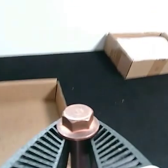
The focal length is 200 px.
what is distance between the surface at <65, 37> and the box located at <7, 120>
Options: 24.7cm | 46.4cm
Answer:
24.7cm
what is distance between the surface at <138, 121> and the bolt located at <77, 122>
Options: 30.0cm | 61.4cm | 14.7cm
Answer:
30.0cm
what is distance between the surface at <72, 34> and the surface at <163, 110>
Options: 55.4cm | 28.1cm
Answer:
28.1cm
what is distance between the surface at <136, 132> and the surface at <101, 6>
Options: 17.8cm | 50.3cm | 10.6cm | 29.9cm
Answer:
29.9cm
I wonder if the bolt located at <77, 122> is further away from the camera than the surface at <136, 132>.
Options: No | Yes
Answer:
No
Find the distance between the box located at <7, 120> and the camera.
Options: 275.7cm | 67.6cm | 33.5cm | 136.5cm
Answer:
33.5cm
